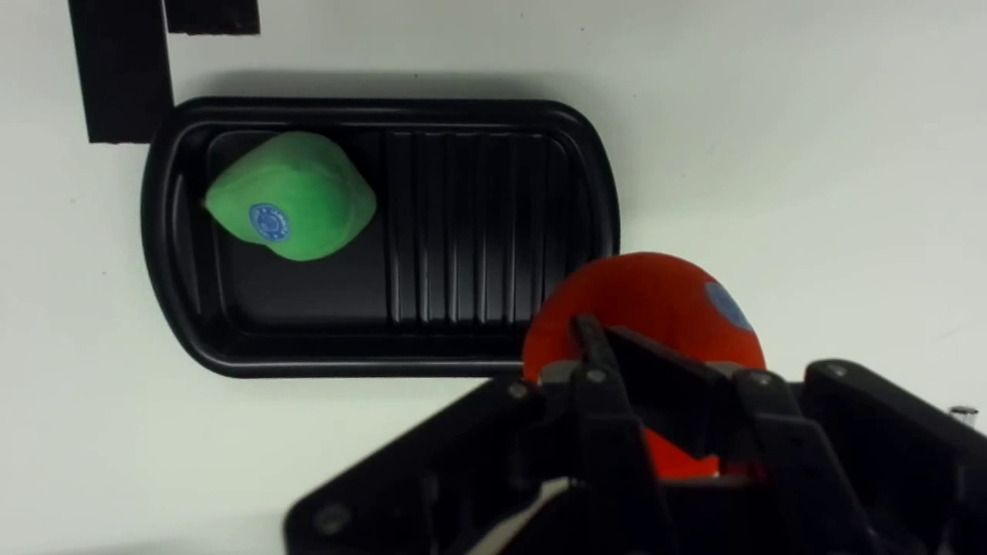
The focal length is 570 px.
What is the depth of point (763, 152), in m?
0.33
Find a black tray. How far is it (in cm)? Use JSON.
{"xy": [462, 232], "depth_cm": 33.1}
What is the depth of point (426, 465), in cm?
9.7
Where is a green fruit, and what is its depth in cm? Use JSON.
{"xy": [292, 192], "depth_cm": 26.4}
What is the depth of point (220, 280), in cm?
33.7
